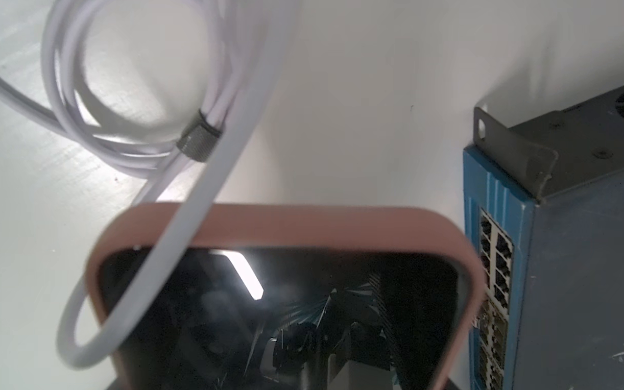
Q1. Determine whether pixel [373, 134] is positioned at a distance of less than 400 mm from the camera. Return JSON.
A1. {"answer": true}

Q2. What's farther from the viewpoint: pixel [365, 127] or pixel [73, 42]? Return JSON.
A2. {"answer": "pixel [365, 127]"}

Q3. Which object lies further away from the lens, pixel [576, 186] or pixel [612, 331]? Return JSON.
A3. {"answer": "pixel [612, 331]"}

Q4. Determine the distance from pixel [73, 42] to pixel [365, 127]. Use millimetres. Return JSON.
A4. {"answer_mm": 119}

